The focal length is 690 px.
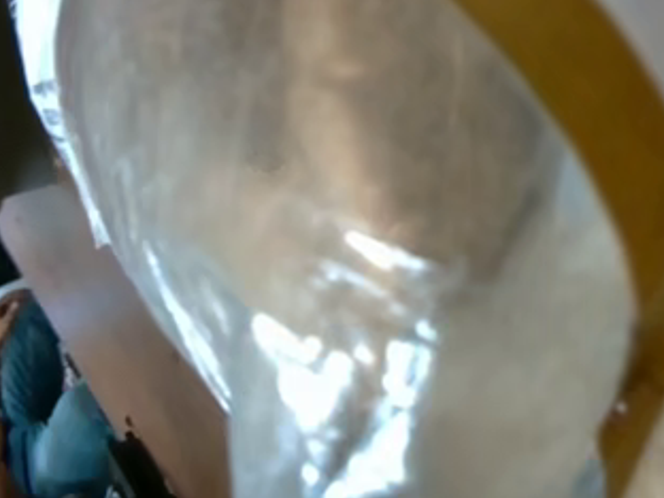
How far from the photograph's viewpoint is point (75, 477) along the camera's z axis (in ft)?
6.058

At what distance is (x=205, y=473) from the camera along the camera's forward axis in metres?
0.347

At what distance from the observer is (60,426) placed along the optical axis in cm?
186.5

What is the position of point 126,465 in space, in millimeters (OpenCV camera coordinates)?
(-135, 143, 471)

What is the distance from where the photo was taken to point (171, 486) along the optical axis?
1.417 feet

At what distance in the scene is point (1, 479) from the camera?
179.9 centimetres

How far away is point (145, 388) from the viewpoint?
39.6 centimetres

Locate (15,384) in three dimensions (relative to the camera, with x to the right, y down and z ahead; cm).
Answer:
(-91.1, 39.0, 207.2)

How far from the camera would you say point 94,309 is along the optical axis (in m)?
0.448

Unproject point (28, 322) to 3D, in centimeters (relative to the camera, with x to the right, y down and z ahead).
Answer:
(-89.9, 21.7, 212.3)

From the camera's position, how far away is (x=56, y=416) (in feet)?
6.121

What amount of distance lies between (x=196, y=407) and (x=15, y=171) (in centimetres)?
17.2

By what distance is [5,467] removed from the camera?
6.012 feet
